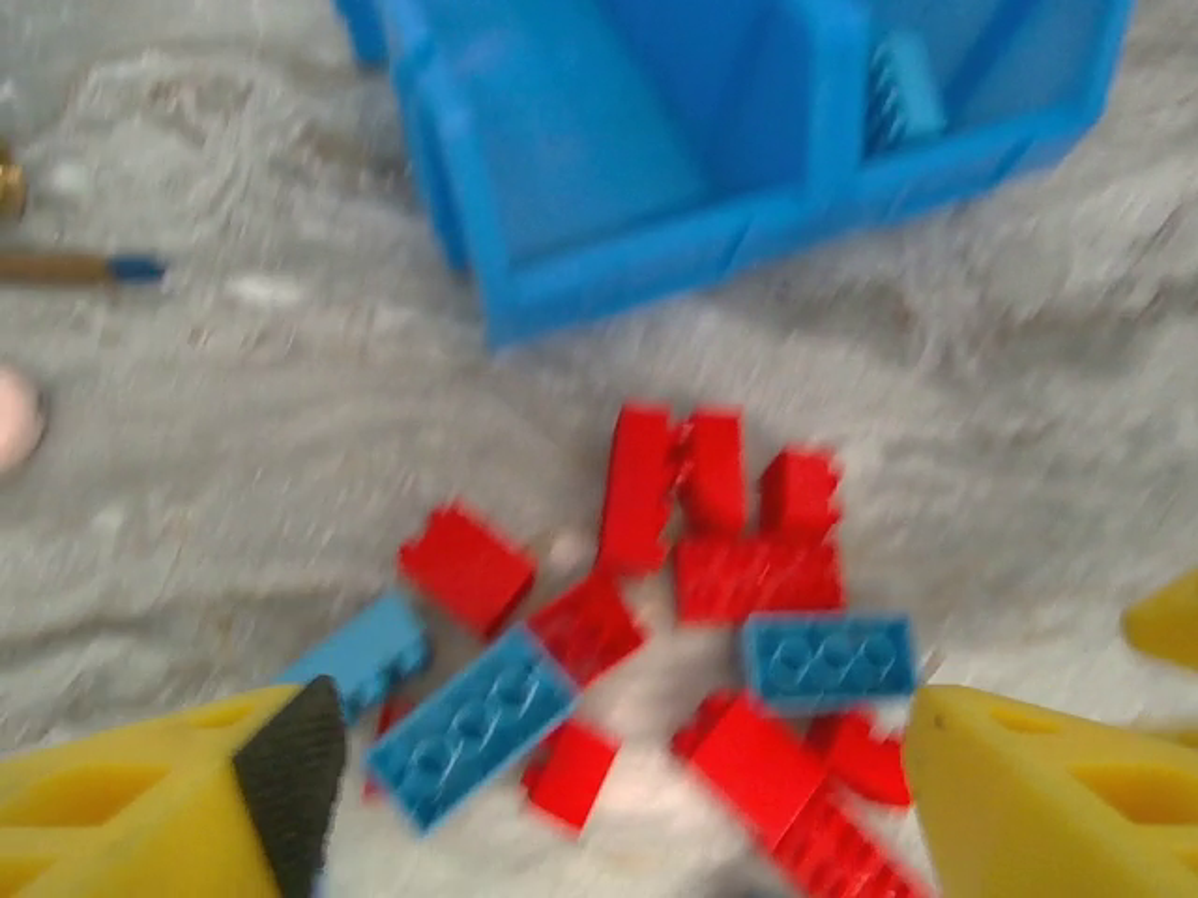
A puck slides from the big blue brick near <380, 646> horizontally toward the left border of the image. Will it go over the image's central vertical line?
No

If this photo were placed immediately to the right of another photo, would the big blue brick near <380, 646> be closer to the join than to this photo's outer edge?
Yes

